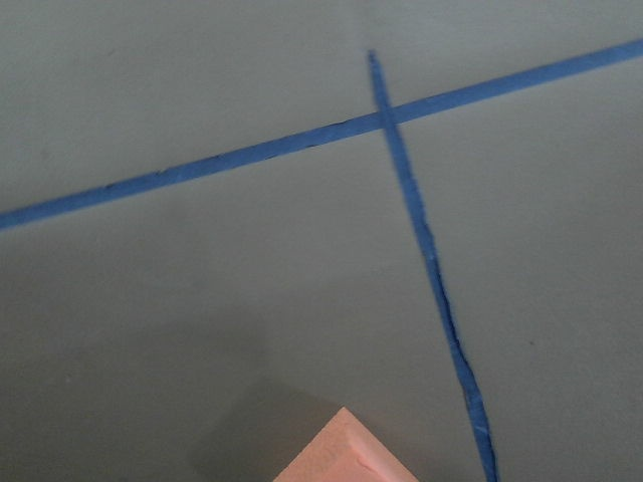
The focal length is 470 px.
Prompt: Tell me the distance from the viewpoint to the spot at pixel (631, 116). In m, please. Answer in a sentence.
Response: The spot at pixel (631, 116) lies at roughly 0.269 m from the camera.

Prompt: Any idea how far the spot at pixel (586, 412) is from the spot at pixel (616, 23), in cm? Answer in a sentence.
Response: The spot at pixel (616, 23) lies at a distance from the spot at pixel (586, 412) of about 22.5 cm.

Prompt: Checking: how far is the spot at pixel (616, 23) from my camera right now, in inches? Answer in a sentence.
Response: The z-distance from the camera to the spot at pixel (616, 23) is 10.8 in.

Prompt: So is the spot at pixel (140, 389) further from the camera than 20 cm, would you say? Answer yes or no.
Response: yes

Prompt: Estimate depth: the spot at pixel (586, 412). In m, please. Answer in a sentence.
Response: The z-distance from the camera to the spot at pixel (586, 412) is 0.256 m.

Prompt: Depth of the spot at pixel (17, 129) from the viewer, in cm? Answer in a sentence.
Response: The spot at pixel (17, 129) appears at a camera distance of 27.0 cm.

